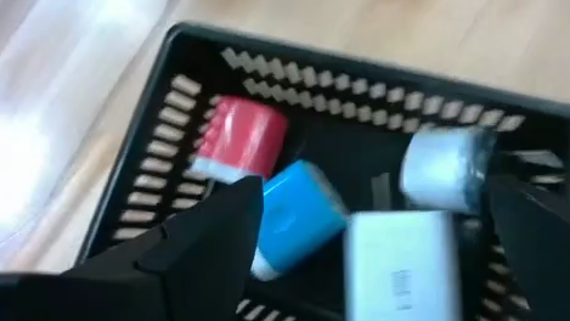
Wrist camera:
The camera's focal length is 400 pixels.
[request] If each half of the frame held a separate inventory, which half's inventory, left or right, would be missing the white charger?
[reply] left
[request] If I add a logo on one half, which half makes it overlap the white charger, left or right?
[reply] right
